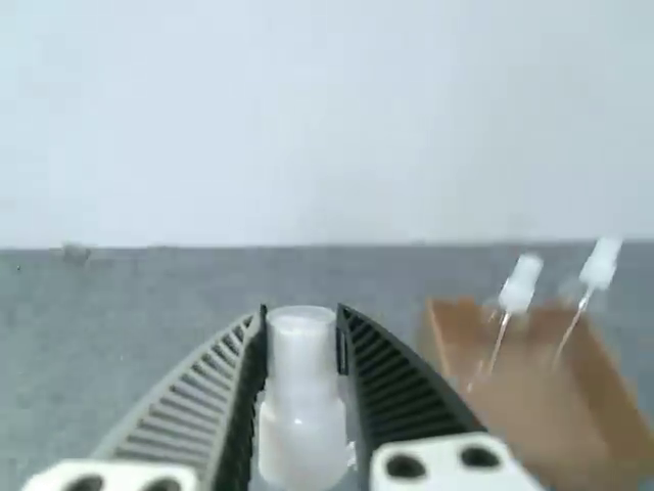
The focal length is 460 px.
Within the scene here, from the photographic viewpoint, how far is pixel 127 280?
0.436 meters

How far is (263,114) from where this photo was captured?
45.1cm

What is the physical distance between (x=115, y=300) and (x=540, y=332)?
1.282 ft

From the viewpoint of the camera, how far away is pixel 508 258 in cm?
50.6

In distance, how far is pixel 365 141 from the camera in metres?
0.482

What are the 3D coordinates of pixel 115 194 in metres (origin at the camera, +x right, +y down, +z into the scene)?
(-0.222, -0.057, 0.491)

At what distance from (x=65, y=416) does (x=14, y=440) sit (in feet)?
0.115

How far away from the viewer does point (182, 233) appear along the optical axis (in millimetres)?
525

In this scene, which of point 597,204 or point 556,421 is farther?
point 597,204

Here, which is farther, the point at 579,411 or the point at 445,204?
the point at 445,204

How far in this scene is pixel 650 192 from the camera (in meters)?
0.554

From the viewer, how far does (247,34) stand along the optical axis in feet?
1.323

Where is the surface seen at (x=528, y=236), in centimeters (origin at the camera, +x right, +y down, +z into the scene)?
(25.1, -1.5, 57.1)

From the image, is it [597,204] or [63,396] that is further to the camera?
[597,204]

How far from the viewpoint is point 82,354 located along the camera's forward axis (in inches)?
14.90

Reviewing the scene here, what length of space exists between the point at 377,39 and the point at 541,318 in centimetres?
29.4

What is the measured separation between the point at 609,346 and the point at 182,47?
1.577 feet

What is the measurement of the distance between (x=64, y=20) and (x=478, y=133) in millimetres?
401

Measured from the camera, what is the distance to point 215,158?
0.475 metres

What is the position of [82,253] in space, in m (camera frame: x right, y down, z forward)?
(-0.240, 0.004, 0.458)

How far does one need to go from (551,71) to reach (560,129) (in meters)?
0.070
